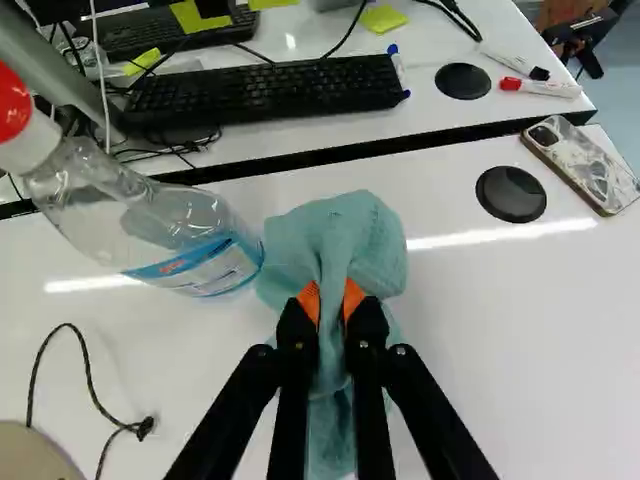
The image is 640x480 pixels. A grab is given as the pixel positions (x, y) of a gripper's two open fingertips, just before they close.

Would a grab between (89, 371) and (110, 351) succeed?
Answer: Yes

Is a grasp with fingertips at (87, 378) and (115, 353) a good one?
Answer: Yes

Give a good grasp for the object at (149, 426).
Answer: [[94, 383], [113, 362]]

